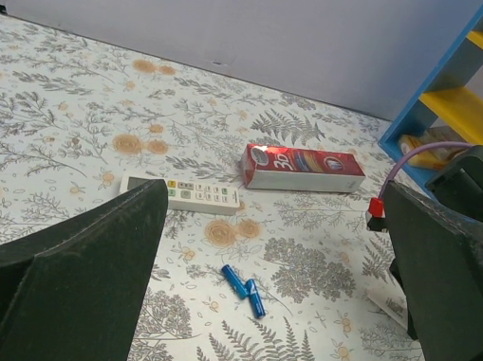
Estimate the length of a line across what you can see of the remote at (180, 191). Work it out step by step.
Actual span ≈ 3.6 cm
Opposite edges: (177, 209), (182, 181)
Apparent span = √((182 − 177)² + (209 − 181)²) = 28 px
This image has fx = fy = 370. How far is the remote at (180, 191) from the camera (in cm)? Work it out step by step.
Distance = focal length × actual span / apparent span = 370 × 3.6 / 28 = 47.6 cm
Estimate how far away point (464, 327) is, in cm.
8.6
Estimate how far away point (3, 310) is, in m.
0.062
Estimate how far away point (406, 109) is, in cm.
72.1
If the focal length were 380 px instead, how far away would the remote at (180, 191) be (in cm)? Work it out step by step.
Distance = focal length × actual span / apparent span = 380 × 3.6 / 28 = 48.9 cm
